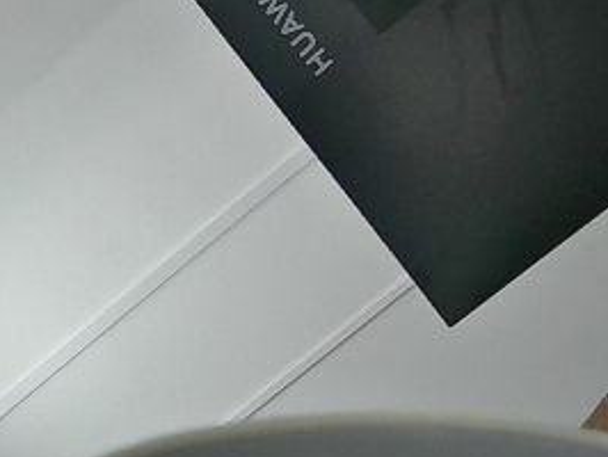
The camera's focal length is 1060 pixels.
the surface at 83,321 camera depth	278.2 cm
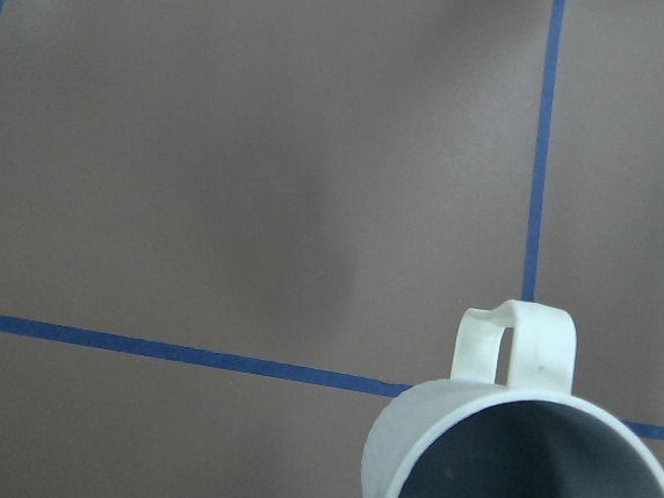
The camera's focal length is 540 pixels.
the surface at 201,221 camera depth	36.1 cm
